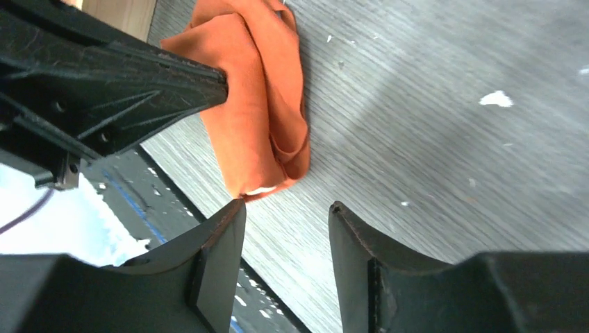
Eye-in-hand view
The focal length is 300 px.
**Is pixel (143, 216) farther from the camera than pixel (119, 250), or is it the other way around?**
pixel (119, 250)

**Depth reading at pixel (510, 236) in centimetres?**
about 13.4 centimeters

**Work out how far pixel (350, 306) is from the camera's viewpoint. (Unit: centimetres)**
about 9.6 centimeters

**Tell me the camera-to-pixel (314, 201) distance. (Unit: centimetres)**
about 18.9 centimeters

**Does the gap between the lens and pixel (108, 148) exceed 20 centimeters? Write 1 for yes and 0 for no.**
0

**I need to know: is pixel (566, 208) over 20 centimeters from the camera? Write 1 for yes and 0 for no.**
0

